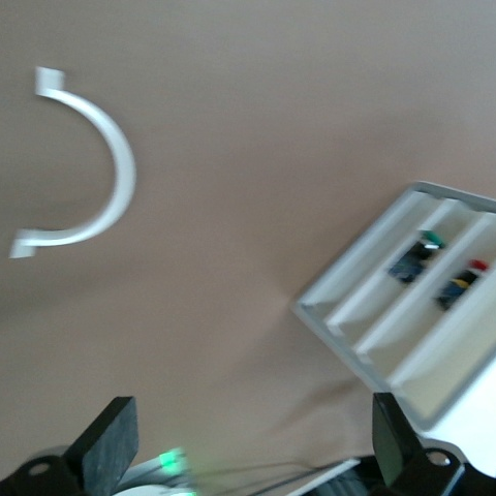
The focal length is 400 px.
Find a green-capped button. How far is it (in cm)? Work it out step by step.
Pixel: (420, 254)
Edges: (397, 279), (436, 236)
Apparent span = sqrt((436 - 397)^2 + (279 - 236)^2) = 58 px
Actual span: about 7.6 cm
Distance from the camera = focal length * actual span / apparent span = 400 * 7.6 / 58 = 52.4 cm
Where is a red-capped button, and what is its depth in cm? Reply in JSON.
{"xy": [463, 280], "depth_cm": 50.8}
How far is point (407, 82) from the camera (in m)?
0.56
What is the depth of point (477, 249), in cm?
51.3
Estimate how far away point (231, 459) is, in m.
0.69
